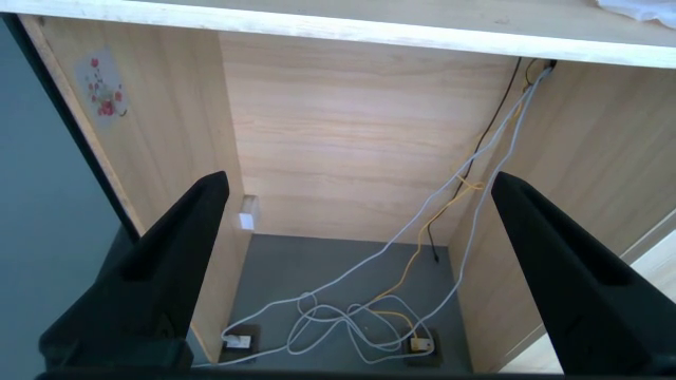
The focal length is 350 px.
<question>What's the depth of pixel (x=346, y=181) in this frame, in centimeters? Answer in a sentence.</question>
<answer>Pixel (x=346, y=181) lies at roughly 109.6cm from the camera.</answer>
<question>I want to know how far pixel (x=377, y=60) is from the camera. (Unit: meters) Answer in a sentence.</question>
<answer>Pixel (x=377, y=60) sits 0.818m from the camera.</answer>
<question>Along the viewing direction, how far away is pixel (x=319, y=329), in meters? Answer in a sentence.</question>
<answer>Pixel (x=319, y=329) lies at roughly 1.093m from the camera.</answer>
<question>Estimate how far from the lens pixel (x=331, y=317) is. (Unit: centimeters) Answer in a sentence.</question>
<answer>Seen from the camera, pixel (x=331, y=317) lies at a depth of 111.8cm.</answer>
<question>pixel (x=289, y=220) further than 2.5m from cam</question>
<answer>No.</answer>
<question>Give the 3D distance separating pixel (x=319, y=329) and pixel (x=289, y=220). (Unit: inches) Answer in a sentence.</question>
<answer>The direct distance between pixel (x=319, y=329) and pixel (x=289, y=220) works out to 14.6in.</answer>
